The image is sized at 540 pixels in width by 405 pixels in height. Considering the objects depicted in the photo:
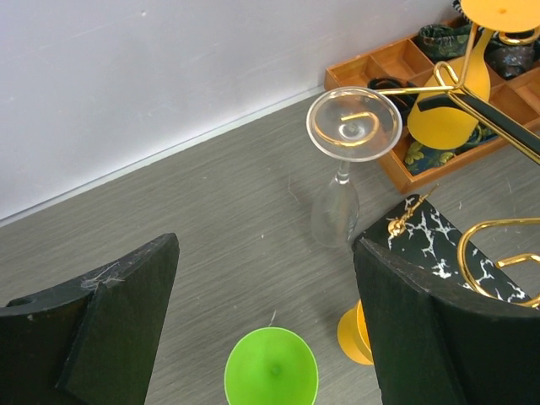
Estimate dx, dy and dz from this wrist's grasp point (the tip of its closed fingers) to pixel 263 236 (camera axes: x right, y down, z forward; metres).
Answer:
(-0.008, 0.034, 0.364)

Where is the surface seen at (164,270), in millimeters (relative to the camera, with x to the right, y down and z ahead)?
(-42, 27, 132)

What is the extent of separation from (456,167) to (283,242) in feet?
1.00

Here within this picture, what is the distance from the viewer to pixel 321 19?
20.52 inches

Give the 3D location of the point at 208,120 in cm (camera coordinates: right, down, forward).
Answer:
(-11.1, -15.1, 59.6)

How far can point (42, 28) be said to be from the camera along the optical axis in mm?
361

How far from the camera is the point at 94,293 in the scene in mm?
81

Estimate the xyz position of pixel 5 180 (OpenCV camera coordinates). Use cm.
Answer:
(-40.7, -3.5, 50.2)

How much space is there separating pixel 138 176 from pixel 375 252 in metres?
0.52

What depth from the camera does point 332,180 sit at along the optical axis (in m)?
0.33

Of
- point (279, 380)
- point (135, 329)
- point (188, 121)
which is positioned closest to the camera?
point (135, 329)

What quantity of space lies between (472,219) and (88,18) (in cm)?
58.9

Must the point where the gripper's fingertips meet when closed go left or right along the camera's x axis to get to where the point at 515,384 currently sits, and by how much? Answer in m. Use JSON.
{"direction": "right", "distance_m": 0.045}

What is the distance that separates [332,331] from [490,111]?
327 millimetres

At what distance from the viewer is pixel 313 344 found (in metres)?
0.45

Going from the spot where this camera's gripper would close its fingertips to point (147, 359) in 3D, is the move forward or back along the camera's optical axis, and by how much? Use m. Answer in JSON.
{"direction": "back", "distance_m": 0.035}

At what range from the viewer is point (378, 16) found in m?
0.57

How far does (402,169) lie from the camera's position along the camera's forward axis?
0.50m

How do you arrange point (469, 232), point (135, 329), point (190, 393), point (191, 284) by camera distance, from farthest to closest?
1. point (191, 284)
2. point (190, 393)
3. point (469, 232)
4. point (135, 329)

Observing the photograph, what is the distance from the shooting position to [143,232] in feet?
1.72

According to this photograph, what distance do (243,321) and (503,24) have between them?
17.44 inches

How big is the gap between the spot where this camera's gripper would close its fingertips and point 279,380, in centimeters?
28.2

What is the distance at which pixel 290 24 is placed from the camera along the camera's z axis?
50.4cm

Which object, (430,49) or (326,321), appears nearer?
(326,321)

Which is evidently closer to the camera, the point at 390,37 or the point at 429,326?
the point at 429,326

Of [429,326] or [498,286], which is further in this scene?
[498,286]

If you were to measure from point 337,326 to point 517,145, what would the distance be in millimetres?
311
